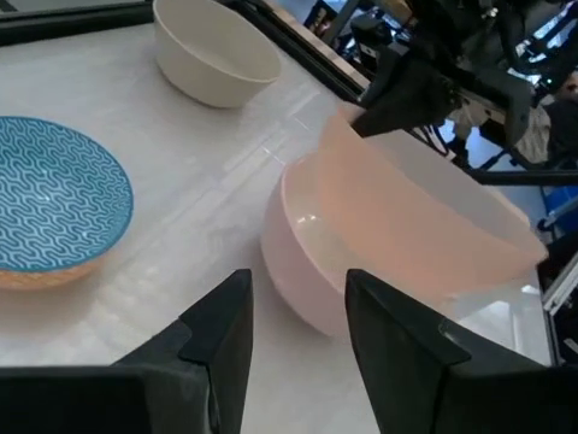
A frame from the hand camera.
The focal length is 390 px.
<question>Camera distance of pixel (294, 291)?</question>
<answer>That's 11.6 in.</answer>
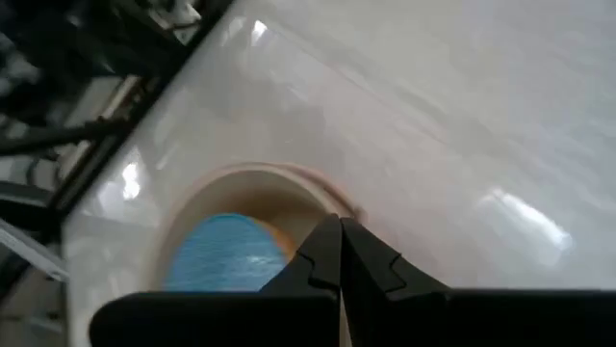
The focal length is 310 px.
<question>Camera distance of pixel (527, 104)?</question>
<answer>That's 9.5 in.</answer>
